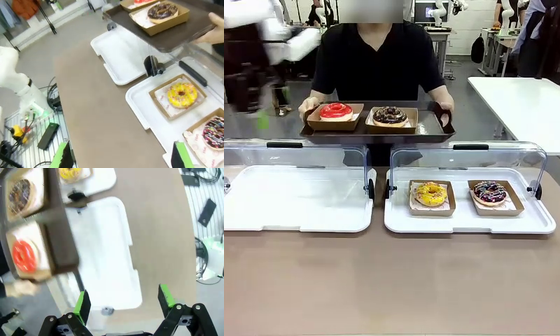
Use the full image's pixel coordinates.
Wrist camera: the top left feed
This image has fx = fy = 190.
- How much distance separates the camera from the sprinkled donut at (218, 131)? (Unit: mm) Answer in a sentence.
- The distance between the lens and the sprinkled donut at (218, 131) is 410 mm.
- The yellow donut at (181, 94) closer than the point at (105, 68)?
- yep
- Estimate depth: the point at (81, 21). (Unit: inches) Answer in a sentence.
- The camera sees the point at (81, 21) at a depth of 155.5 in.
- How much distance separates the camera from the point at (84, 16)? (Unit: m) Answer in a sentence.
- From the viewpoint of this photo, the point at (84, 16) is 4.122 m away.
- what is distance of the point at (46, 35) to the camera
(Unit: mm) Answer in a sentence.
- In this image, the depth of the point at (46, 35) is roughly 4240 mm.
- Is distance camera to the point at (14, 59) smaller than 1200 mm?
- yep
